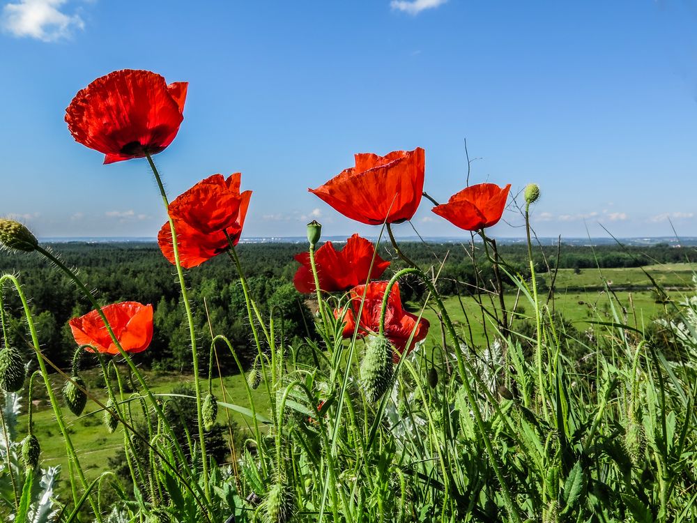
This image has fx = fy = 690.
Which has the larger distance to the camera, the poppy stem @ (190, 332) or the red poppy flower @ (127, 114)? Answer: the red poppy flower
At what distance from the camera does point (145, 127) appear? (in mm) Answer: around 443 mm
Estimate the distance that separates the red poppy flower @ (127, 114) and point (145, 127). (in mm) Answer: around 14 mm
Estimate the camera's range to point (339, 266). (in mm) Answer: around 495 mm
